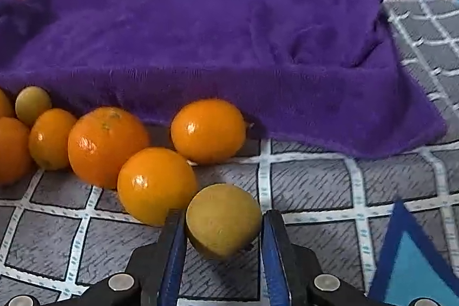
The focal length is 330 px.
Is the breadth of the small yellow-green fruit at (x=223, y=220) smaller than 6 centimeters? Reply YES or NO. YES
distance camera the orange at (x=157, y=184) about 13.2 centimeters
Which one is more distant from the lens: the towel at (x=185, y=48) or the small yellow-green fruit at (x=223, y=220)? the towel
